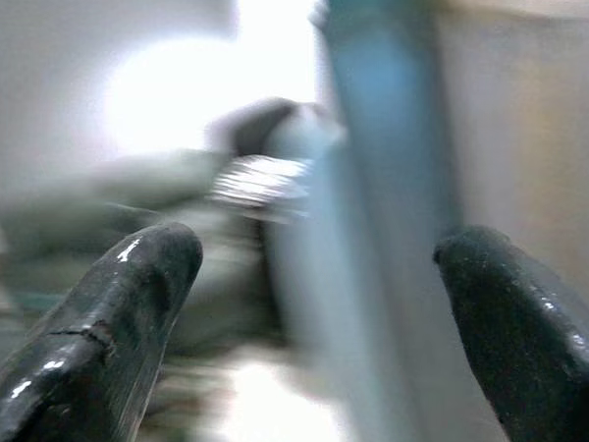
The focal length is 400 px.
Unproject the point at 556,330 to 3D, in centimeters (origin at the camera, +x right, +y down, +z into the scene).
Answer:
(4.1, 1.7, 6.2)

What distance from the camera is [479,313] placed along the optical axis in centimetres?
8.0

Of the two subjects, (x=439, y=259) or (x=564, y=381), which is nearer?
(x=564, y=381)

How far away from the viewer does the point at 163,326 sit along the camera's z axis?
82 mm

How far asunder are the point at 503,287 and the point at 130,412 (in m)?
0.070

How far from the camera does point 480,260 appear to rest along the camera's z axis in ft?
0.258

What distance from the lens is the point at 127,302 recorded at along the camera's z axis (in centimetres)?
6.7

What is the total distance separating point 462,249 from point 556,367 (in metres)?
0.031

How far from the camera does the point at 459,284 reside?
0.087m

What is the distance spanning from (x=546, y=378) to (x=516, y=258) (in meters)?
0.021

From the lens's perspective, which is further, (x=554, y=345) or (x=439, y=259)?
(x=439, y=259)

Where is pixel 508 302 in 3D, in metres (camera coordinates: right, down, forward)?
(0.039, 0.015, 0.072)

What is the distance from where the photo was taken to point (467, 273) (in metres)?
0.083

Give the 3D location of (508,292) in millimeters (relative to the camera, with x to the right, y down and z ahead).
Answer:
(38, 13, 72)

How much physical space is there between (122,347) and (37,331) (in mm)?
12

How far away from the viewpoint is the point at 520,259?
7.5 centimetres

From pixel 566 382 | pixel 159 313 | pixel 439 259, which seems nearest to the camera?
pixel 566 382

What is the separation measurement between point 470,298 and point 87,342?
0.072 metres

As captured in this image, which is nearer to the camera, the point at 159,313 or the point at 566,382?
the point at 566,382

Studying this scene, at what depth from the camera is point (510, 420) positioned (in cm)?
7.1

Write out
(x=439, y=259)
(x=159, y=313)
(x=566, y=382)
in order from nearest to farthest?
1. (x=566, y=382)
2. (x=159, y=313)
3. (x=439, y=259)

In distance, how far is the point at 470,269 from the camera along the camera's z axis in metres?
0.082
